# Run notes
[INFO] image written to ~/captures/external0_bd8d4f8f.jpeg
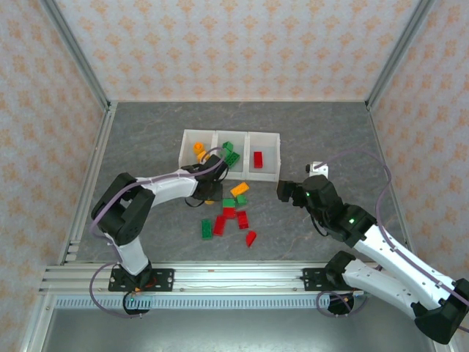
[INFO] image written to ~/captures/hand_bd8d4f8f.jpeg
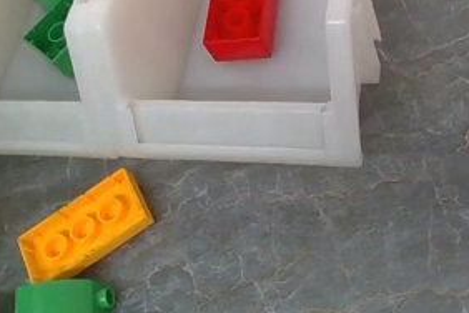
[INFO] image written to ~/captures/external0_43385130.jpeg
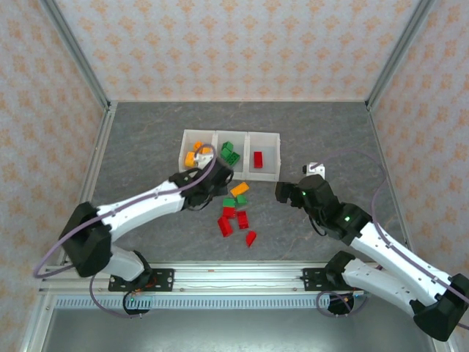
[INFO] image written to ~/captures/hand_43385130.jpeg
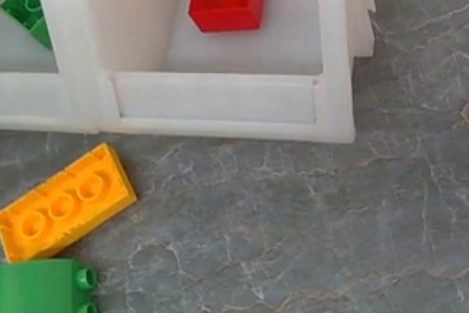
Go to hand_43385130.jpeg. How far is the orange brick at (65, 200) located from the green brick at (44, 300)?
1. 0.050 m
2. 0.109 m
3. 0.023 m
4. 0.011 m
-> 1
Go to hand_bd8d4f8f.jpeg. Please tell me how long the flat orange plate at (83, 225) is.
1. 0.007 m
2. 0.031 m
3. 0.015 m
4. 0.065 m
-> 4
